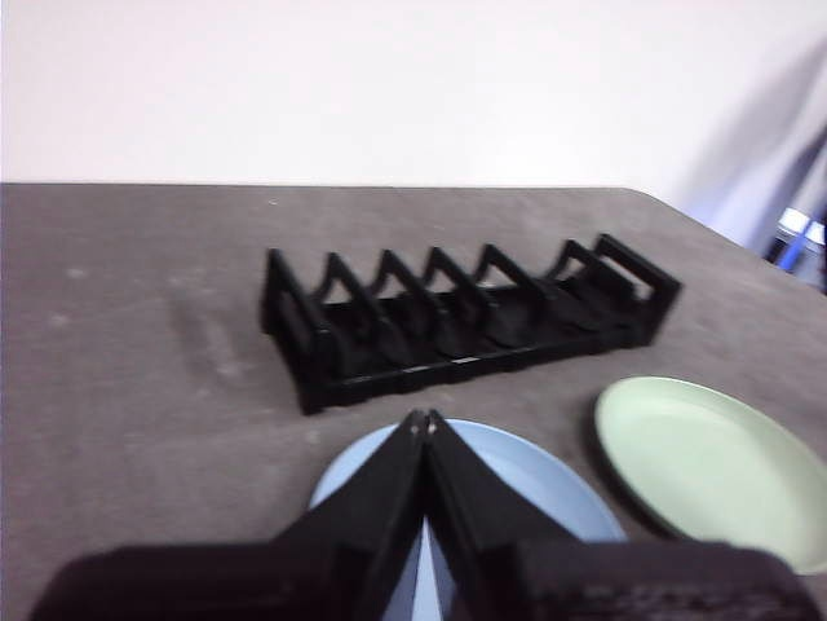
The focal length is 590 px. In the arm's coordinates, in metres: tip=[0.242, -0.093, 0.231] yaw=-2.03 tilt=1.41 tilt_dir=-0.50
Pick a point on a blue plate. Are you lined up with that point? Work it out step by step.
Blue plate: at (540, 481)
Going straight down, the gripper lands: below the image
Gap right in the image: about 0.129 m
Gap up in the image: about 0.201 m
Image right, in the arm's axes = (cos(yaw), sin(yaw)) = (cos(-2.03), sin(-2.03)) = (-0.443, -0.896)
Image up, in the arm's axes = (-sin(yaw), cos(yaw)) = (0.896, -0.443)
Move = gap right * image right + gap up * image up = 0.129 * (-0.443, -0.896) + 0.201 * (0.896, -0.443) = (0.123, -0.205) m
Goal = tip + move = (0.242, -0.093) + (0.123, -0.205) = (0.365, -0.298) m
Length of the move = sqrt(0.123^2 + (-0.205)^2) = 0.239 m
Lined up (within 0.02 m)? 0.239 >= 0.02, so no
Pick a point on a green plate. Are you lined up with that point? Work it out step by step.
Green plate: at (711, 467)
Going straight down, the gripper lands: below the image
Gap right in the image: about 0.293 m
Gap up in the image: about 0.261 m
Image right, in the arm's axes = (cos(yaw), sin(yaw)) = (cos(-2.03), sin(-2.03)) = (-0.443, -0.896)
Image up, in the arm's axes = (-sin(yaw), cos(yaw)) = (0.896, -0.443)
Move = gap right * image right + gap up * image up = 0.293 * (-0.443, -0.896) + 0.261 * (0.896, -0.443) = (0.104, -0.378) m
Goal = tip + move = (0.242, -0.093) + (0.104, -0.378) = (0.346, -0.471) m
Length of the move = sqrt(0.104^2 + (-0.378)^2) = 0.392 m
Lined up (within 0.02 m)? 0.392 >= 0.02, so no
